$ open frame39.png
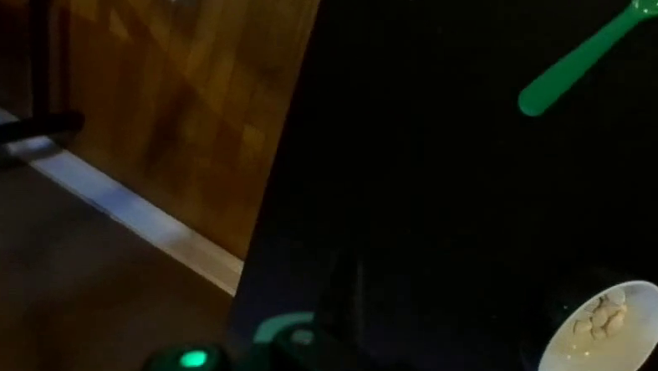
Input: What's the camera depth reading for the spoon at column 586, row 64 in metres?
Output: 0.43
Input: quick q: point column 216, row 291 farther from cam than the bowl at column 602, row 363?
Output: Yep.
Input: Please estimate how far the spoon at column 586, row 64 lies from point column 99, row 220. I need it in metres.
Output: 1.60
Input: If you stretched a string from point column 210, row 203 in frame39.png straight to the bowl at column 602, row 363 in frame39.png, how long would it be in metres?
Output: 1.44
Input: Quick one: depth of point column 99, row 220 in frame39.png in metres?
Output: 1.80
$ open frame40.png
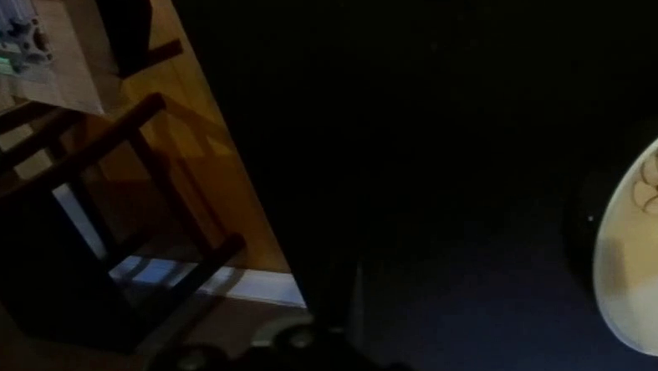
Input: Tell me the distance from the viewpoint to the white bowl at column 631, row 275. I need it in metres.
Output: 0.30
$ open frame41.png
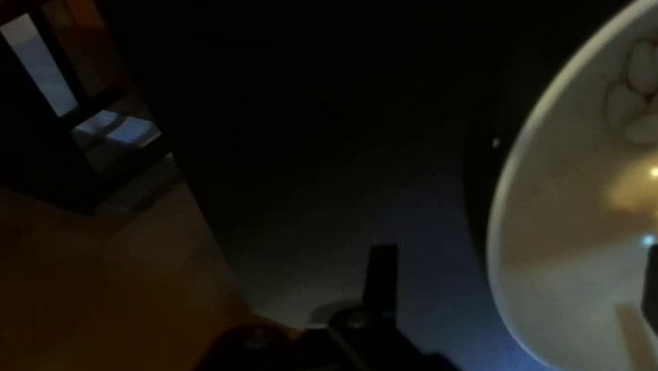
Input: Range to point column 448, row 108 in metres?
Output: 0.26
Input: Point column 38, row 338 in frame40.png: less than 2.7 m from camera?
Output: Yep.
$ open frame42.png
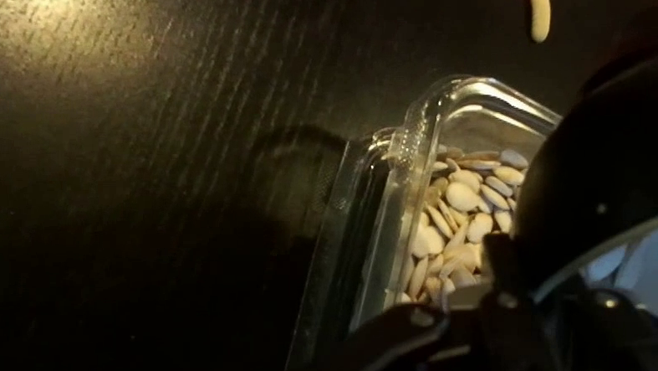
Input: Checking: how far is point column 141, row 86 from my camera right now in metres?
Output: 0.27
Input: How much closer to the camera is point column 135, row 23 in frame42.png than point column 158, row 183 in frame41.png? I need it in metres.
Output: 1.55
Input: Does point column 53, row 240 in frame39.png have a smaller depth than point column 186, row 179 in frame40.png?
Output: Yep.
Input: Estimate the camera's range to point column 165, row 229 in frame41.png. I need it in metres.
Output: 1.66
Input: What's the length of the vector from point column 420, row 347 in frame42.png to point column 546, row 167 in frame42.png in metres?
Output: 0.06
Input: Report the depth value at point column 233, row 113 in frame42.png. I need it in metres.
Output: 0.28
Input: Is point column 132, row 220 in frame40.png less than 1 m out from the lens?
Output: Nope.
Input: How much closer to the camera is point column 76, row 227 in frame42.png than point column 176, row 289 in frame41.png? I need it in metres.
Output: 1.22
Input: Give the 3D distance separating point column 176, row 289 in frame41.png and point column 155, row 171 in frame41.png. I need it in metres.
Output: 0.51
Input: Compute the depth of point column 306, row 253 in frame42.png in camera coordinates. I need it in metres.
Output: 0.28
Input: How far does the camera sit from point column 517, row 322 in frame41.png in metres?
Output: 0.15
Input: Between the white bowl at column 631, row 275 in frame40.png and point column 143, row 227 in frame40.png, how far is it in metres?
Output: 2.01
